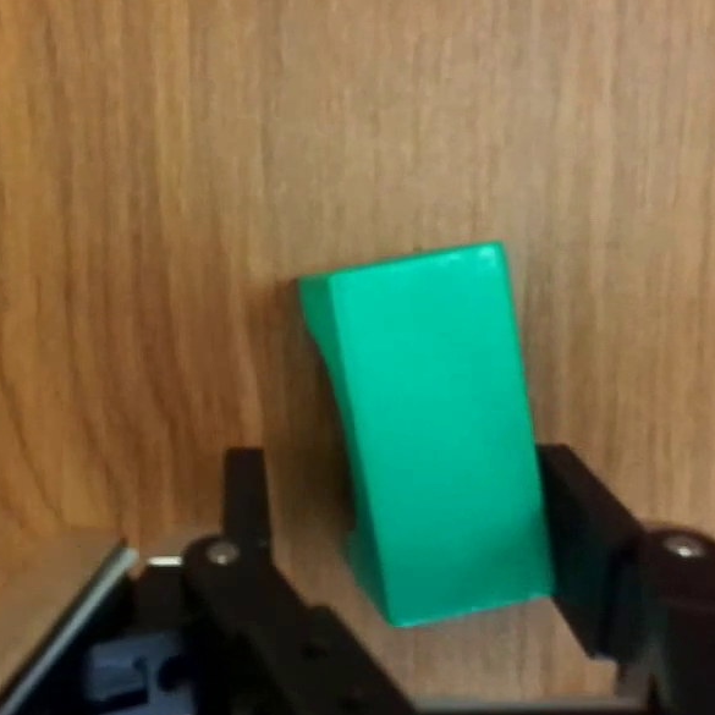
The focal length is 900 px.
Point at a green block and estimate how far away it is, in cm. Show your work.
Location: (439, 436)
Opposite edges: (398, 259), (476, 612)
Size in the image = sqrt((476 - 398)**2 + (612 - 259)**2) = 362 px
Physical size ~ 6.4 cm
Depth = focal length * physical size / size in the image = 900 * 6.4 / 362 = 15.9 cm
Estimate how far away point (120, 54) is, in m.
0.170
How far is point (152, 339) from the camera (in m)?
0.176
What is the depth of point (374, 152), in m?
0.177
